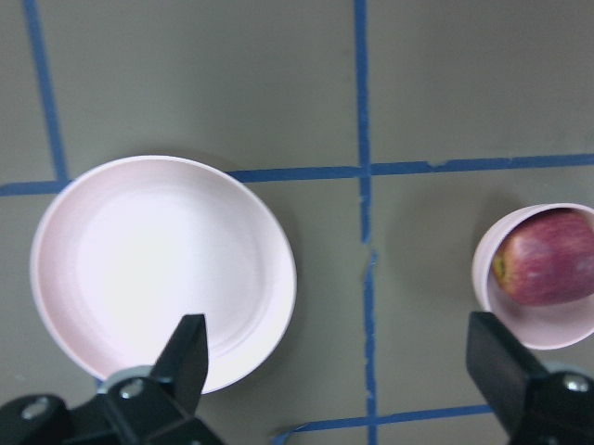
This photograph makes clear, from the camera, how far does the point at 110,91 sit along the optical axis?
32.8 cm

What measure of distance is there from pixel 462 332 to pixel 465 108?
20.0 centimetres

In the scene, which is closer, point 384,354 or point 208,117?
point 208,117

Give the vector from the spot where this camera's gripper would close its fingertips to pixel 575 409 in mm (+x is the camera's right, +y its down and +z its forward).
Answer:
(46, 2, -67)

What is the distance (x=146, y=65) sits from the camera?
32.6 cm

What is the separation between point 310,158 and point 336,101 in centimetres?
5.0

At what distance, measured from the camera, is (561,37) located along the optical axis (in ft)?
1.142

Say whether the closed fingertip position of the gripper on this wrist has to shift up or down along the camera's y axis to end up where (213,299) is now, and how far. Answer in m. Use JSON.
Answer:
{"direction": "down", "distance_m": 0.028}

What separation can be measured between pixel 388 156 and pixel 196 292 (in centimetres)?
19.5

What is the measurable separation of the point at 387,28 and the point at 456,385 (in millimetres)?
323

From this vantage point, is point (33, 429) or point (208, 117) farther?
point (208, 117)

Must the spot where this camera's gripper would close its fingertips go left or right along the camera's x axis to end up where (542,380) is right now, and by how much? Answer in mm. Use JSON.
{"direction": "right", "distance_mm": 48}

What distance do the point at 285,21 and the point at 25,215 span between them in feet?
0.830

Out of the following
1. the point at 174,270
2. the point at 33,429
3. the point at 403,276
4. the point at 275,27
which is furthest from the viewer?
the point at 403,276

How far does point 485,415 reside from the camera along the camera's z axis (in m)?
0.419

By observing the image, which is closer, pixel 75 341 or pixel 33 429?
pixel 33 429

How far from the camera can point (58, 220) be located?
0.322 m

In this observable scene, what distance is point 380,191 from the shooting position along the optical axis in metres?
0.362

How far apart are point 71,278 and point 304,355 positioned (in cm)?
20.4

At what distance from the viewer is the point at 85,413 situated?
0.331 ft

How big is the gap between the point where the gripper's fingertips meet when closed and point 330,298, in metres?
0.222

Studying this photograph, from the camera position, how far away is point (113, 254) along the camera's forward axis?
348 millimetres

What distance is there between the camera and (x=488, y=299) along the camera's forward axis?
35.1 cm

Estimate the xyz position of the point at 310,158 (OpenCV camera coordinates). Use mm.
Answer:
(5, -51, 351)

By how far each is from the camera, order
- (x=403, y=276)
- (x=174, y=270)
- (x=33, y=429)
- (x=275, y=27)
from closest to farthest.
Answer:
(x=33, y=429) < (x=275, y=27) < (x=174, y=270) < (x=403, y=276)

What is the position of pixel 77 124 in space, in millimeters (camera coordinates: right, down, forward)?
(-174, -73, 331)

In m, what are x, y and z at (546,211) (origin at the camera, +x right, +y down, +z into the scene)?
(0.184, -0.007, 0.331)
